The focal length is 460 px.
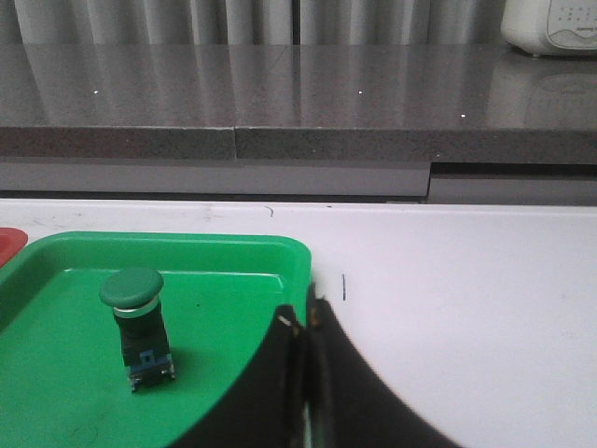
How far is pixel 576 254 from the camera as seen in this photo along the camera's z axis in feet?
1.48

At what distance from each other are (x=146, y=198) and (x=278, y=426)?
1.812 ft

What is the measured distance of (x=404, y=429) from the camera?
0.208 ft

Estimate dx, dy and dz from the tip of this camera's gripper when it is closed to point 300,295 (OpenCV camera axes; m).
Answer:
(0.001, 0.032, 0.241)

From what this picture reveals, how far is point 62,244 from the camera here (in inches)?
17.04

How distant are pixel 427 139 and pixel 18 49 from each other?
931mm

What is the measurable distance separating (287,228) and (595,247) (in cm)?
31.1

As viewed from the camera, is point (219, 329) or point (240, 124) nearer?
point (219, 329)

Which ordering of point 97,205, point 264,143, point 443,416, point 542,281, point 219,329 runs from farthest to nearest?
point 97,205 → point 264,143 → point 542,281 → point 219,329 → point 443,416

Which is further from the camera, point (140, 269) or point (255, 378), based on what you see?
point (140, 269)

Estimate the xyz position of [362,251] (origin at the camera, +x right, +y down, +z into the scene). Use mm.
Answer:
(67, 39, 463)

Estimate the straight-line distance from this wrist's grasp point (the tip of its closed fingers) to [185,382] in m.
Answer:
0.23

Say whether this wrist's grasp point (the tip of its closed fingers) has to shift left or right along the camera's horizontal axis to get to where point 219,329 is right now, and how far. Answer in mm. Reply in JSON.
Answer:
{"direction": "left", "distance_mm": 63}

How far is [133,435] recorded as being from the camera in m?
0.28

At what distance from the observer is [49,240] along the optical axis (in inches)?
16.96

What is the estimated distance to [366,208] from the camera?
0.55 m

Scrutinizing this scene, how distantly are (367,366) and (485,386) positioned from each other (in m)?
0.27

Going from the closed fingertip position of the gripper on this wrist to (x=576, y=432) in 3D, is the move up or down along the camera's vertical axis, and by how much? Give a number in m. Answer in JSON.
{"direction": "down", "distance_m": 0.100}

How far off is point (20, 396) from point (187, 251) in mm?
168

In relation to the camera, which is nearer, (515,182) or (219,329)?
(219,329)

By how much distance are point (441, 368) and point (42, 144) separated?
1.609 ft

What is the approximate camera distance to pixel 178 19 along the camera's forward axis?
1078mm

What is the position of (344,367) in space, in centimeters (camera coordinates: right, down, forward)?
(0.9, 2.7, 8.2)

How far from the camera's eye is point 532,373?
31.9 centimetres

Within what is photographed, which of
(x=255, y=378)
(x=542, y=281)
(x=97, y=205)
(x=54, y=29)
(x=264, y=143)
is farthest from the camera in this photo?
(x=54, y=29)

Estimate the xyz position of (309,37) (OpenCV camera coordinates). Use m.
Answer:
(0.031, -0.405, 1.067)

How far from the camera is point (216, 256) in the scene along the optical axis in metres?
0.42
